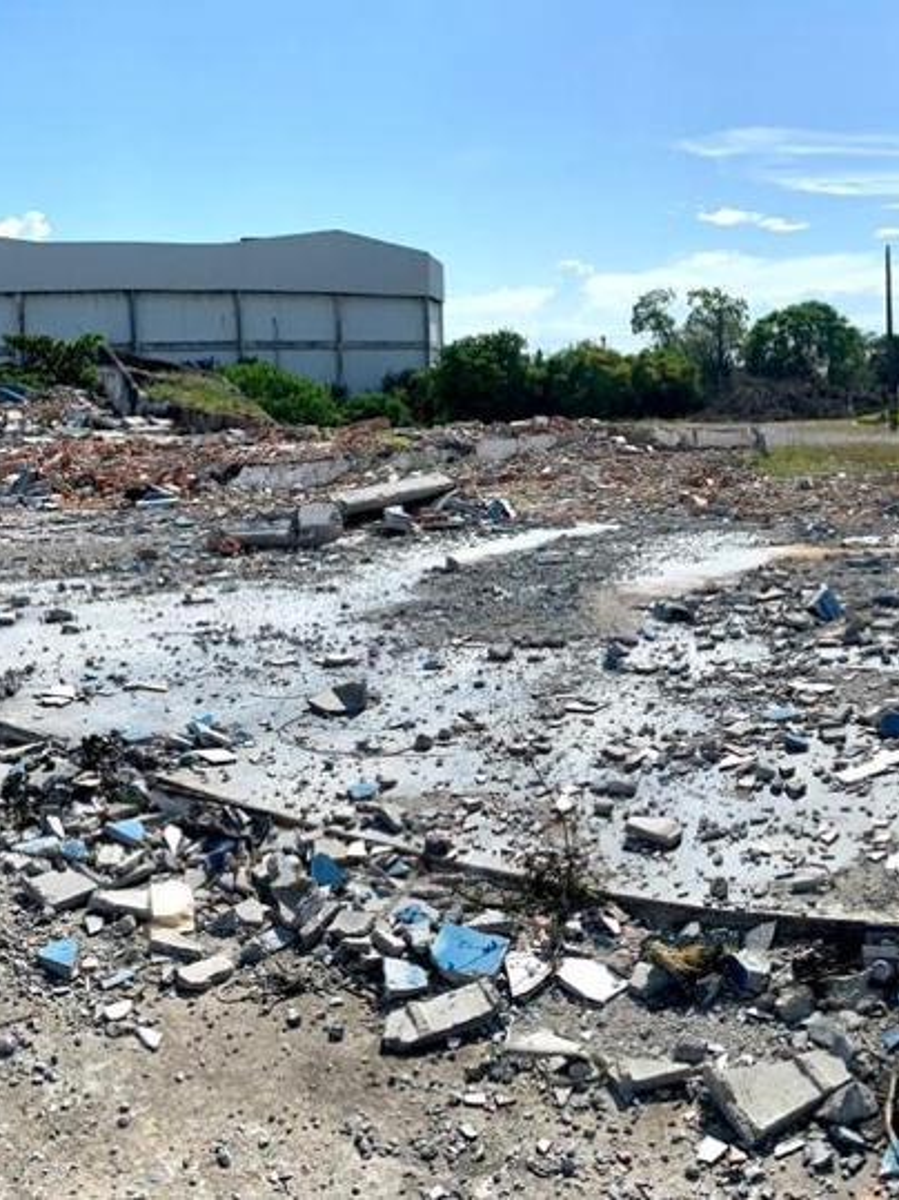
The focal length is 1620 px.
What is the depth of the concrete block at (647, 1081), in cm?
354.5
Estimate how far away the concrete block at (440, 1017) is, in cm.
383.4
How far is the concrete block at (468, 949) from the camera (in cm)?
409.8
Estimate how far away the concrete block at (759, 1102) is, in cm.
340.2
